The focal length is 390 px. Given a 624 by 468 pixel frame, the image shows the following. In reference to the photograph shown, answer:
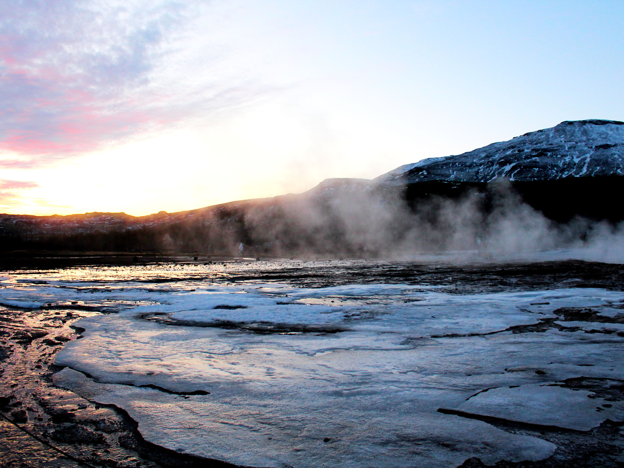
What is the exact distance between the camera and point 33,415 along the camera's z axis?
3.17 meters

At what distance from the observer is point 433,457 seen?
7.76ft

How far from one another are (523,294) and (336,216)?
66383 mm

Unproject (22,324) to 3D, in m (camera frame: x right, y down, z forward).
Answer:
(-5.07, 1.60, 6.98)

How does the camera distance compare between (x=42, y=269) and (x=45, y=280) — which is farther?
(x=42, y=269)

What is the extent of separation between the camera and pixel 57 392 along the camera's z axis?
3.70 m

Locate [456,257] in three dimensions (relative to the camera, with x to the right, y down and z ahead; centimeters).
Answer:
(1206, 193, 3152)

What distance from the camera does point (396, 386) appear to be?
3.60 m

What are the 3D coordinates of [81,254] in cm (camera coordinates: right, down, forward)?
(-2667, 244, 4585)

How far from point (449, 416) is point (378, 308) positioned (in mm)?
5178

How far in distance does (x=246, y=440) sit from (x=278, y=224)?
7432 centimetres

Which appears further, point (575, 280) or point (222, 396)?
point (575, 280)

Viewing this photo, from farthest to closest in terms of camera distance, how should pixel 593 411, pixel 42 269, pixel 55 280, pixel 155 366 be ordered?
pixel 42 269 > pixel 55 280 > pixel 155 366 > pixel 593 411

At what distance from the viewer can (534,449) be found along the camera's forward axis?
2.40m

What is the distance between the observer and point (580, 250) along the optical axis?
34938mm

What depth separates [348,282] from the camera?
13.5m

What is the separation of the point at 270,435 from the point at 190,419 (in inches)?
27.7

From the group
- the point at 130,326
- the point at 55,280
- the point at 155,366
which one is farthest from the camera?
the point at 55,280

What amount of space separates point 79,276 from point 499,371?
18487 mm

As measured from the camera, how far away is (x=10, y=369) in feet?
14.5

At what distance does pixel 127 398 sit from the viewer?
137 inches

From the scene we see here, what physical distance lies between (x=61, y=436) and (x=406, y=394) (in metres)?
2.69
